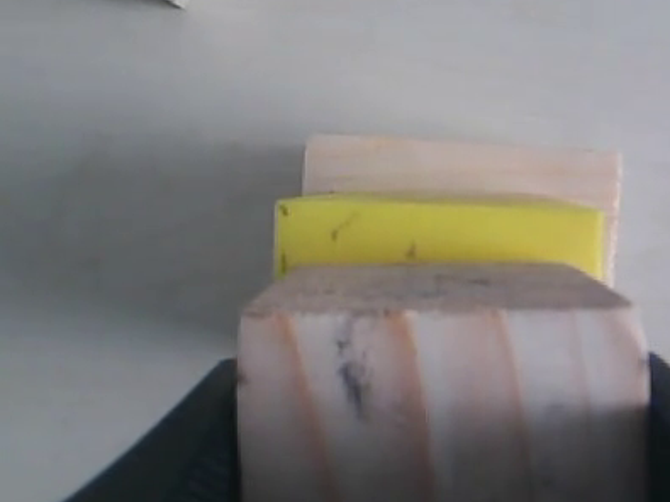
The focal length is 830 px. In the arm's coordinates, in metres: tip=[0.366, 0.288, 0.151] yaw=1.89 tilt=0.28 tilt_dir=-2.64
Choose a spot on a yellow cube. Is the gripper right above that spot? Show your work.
Yellow cube: pixel (435, 238)
Where the gripper would land: (438, 421)
Error right in the image ≈ -0.001 m
Error up in the image ≈ 0.022 m
Image right, in the arm's axes = (cos(yaw), sin(yaw)) = (cos(1.89), sin(1.89)) = (-0.314, 0.949)
Image up, in the arm's axes = (-sin(yaw), cos(yaw)) = (-0.949, -0.314)
Move = error right × image right + error up × image up = -0.001 × (-0.314, 0.949) + 0.022 × (-0.949, -0.314) = (-0.021, -0.008) m
Target = tip + move = (0.366, 0.288) + (-0.021, -0.008) = (0.345, 0.280) m
Distance to move = √((-0.021)² + (-0.008)²) = 0.022 m
Lined up (within 0.02 m)? 0.022 ≥ 0.02, so no
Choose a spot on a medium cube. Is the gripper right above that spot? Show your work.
Medium cube: pixel (443, 457)
Where the gripper would land: (438, 421)
Error right in the image ≈ 0.001 m
Error up in the image ≈ 0.004 m
Image right, in the arm's axes = (cos(yaw), sin(yaw)) = (cos(1.89), sin(1.89)) = (-0.314, 0.949)
Image up, in the arm's axes = (-sin(yaw), cos(yaw)) = (-0.949, -0.314)
Move = error right × image right + error up × image up = 0.001 × (-0.314, 0.949) + 0.004 × (-0.949, -0.314) = (-0.004, 0.000) m
Target = tip + move = (0.366, 0.288) + (-0.004, 0.000) = (0.362, 0.288) m
Distance to move = √((-0.004)² + 0.000²) = 0.004 m
Lined up (within 0.02 m)? 0.004 < 0.02, so yes
